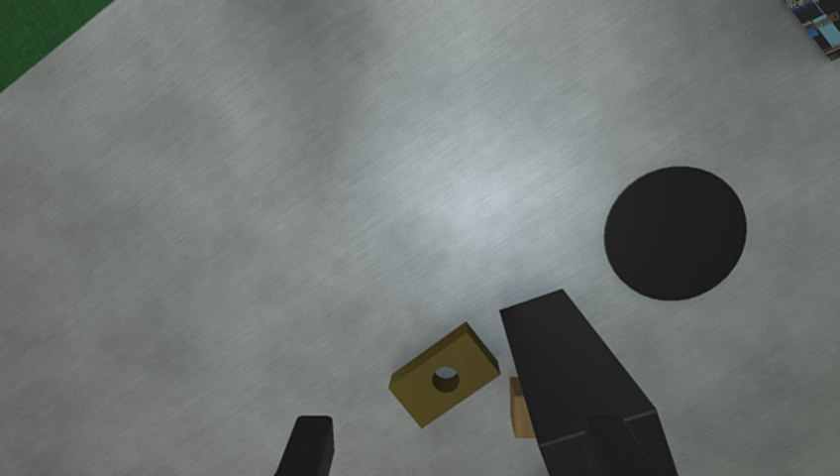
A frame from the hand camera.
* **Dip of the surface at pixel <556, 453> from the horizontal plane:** 0°
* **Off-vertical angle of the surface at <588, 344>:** 0°
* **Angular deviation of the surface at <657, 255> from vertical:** 90°
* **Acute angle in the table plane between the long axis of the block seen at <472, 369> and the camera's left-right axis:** 38°
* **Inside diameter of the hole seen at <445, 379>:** 2 cm
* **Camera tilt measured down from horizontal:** 79°
